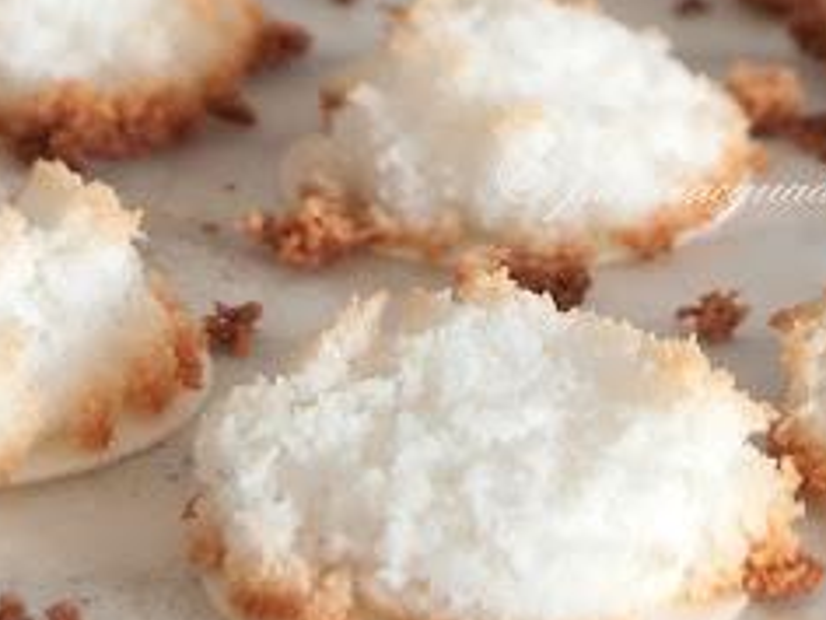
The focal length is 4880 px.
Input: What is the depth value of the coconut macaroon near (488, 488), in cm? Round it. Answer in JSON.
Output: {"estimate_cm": 41}
